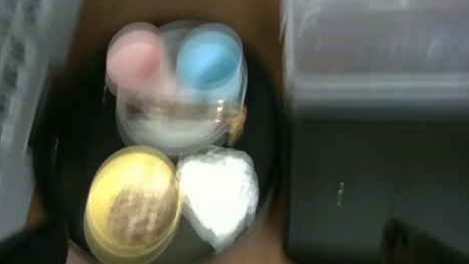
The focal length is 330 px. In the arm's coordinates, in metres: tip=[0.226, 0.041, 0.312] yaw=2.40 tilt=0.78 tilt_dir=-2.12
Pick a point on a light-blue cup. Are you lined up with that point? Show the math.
Light-blue cup: pixel (209, 56)
Where the gripper would land if lowered vertically: (272, 227)
Error right in the image ≈ -0.064 m
Error up in the image ≈ 0.197 m
Image right, in the arm's axes = (cos(yaw), sin(yaw)) = (cos(2.40), sin(2.40)) = (-0.737, 0.675)
Image up, in the arm's axes = (-sin(yaw), cos(yaw)) = (-0.675, -0.737)
Move = error right * image right + error up * image up = -0.064 * (-0.737, 0.675) + 0.197 * (-0.675, -0.737) = (-0.086, -0.188) m
New position = tip + move = (0.226, 0.041) + (-0.086, -0.188) = (0.140, -0.147) m
Length of the move = sqrt((-0.086)^2 + (-0.188)^2) = 0.207 m
Lined up (within 0.02 m)? 0.207 >= 0.02, so no
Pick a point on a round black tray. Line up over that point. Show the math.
Round black tray: pixel (75, 135)
Where the gripper would land if lowered vertically: (272, 227)
Error right in the image ≈ -0.285 m
Error up in the image ≈ 0.129 m
Image right, in the arm's axes = (cos(yaw), sin(yaw)) = (cos(2.40), sin(2.40)) = (-0.737, 0.675)
Image up, in the arm's axes = (-sin(yaw), cos(yaw)) = (-0.675, -0.737)
Move = error right * image right + error up * image up = -0.285 * (-0.737, 0.675) + 0.129 * (-0.675, -0.737) = (0.123, -0.287) m
New position = tip + move = (0.226, 0.041) + (0.123, -0.287) = (0.349, -0.246) m
Length of the move = sqrt(0.123^2 + (-0.287)^2) = 0.312 m
Lined up already (within 0.02 m)? 0.312 >= 0.02, so no
